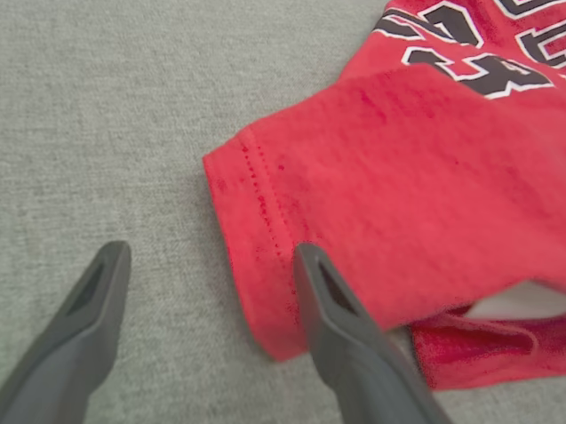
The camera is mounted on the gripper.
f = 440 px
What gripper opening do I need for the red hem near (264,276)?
I'd say 0.017 m.

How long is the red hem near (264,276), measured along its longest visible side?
Best guess, 0.065 m.

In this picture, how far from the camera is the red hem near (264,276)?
Roughly 0.114 m.

